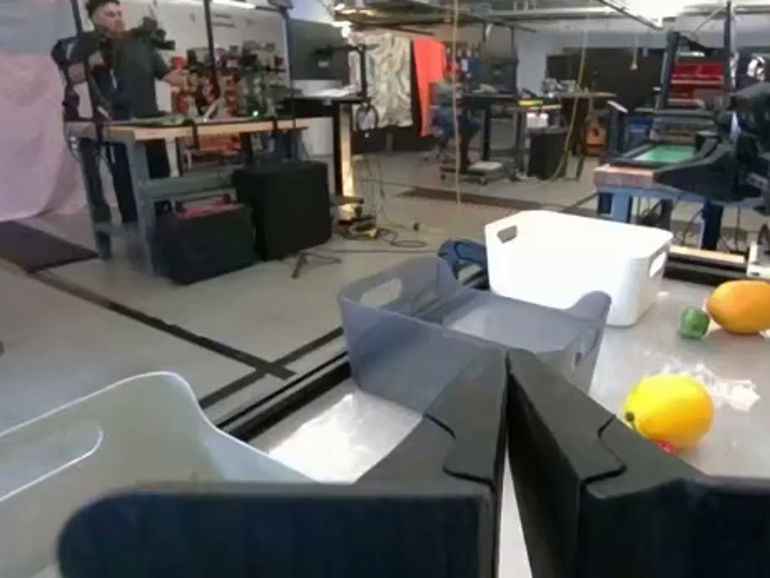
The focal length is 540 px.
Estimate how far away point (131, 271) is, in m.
3.28
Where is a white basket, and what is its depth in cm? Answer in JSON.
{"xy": [562, 258], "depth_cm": 60.0}
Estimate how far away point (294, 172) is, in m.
3.46
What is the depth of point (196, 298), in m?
2.89
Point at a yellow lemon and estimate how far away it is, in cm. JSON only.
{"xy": [668, 401], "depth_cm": 36.5}
